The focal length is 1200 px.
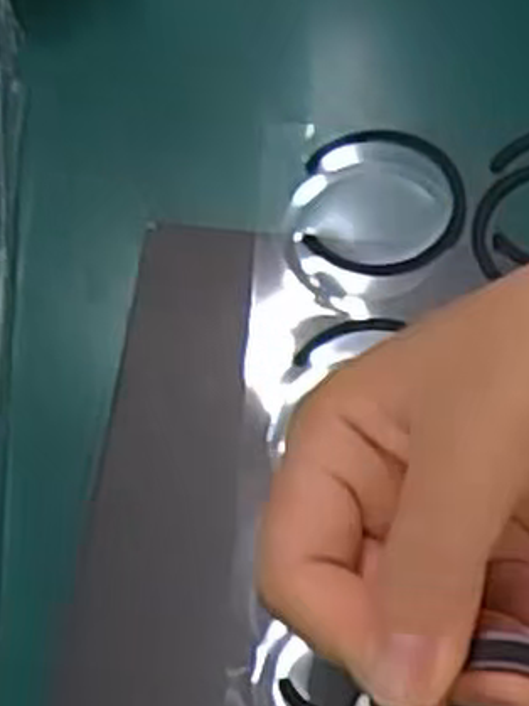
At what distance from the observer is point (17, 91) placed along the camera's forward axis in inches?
15.67

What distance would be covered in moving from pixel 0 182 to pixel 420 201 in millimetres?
131

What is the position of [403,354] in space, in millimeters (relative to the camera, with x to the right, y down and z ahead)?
(29, 0, 250)

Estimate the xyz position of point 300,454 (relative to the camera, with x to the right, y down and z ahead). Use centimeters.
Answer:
(0.8, 2.1, 24.9)

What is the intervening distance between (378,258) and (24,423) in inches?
4.59

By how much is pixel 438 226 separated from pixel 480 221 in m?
0.013

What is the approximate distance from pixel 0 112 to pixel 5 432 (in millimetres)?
108

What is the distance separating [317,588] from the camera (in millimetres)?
231

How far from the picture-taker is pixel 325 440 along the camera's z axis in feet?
0.805

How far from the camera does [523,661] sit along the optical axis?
21.9cm

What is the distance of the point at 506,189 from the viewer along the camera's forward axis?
375 millimetres

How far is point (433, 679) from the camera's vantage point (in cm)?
21.1

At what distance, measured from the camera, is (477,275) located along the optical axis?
1.183 ft

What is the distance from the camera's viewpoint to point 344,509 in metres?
0.239

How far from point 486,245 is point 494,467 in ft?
0.520

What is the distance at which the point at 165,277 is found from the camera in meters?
0.373

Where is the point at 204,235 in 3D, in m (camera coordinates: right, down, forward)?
(-0.018, -0.036, 0.376)
